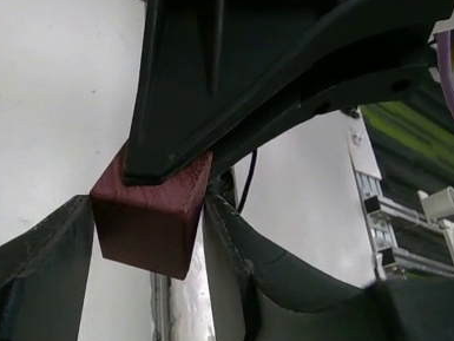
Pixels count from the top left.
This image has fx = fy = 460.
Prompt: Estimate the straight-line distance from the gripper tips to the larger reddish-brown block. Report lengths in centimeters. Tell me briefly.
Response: About 1.8 centimetres.

